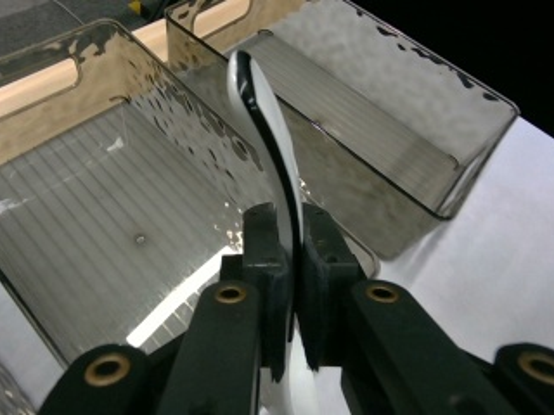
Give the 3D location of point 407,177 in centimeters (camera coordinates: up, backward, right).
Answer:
(2.8, -35.6, 12.0)

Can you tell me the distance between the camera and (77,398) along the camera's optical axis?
0.158 feet

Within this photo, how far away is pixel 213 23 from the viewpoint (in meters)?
0.350

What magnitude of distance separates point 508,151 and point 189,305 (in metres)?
0.362

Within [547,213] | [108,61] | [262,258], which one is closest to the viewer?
[262,258]

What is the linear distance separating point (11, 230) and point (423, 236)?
0.937 ft

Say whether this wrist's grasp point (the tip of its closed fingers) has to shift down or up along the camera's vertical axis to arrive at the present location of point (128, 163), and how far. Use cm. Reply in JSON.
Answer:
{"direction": "up", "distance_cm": 4.3}

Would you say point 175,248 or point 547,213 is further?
point 547,213

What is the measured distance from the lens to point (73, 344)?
0.732 ft

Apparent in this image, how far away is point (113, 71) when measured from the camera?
300 millimetres

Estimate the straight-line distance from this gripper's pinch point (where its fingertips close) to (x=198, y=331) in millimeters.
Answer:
57

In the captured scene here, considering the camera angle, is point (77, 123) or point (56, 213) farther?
point (77, 123)

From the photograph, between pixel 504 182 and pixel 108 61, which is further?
pixel 504 182

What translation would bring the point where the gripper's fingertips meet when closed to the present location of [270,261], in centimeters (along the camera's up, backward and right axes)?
(-0.4, 3.4, -0.3)

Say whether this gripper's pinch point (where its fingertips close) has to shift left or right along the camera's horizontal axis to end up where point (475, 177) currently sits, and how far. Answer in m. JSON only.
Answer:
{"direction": "right", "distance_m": 0.134}

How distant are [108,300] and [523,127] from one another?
45.7 cm

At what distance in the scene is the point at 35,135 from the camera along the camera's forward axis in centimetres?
28.2

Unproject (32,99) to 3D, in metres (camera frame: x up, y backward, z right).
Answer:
(0.080, -0.265, -0.181)

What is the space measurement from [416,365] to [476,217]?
0.340 meters

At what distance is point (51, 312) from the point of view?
22.9cm

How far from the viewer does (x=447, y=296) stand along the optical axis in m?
0.303

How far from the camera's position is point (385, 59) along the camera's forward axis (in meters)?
0.364

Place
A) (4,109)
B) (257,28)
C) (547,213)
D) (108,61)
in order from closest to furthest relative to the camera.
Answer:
1. (4,109)
2. (108,61)
3. (547,213)
4. (257,28)

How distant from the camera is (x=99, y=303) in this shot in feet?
0.783

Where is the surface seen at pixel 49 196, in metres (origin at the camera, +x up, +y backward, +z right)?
(0.008, -0.267, -0.169)

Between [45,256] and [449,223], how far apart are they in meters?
0.324

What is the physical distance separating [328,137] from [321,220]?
172 millimetres
